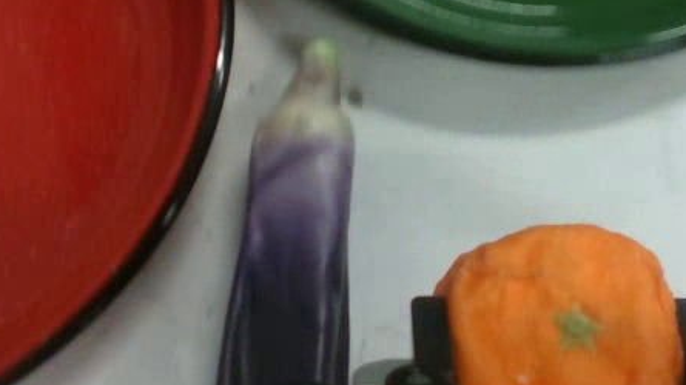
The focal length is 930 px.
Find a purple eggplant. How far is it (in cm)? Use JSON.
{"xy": [287, 305], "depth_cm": 24.7}
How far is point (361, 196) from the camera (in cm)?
28.4
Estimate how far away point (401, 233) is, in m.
0.28
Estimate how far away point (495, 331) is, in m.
0.17
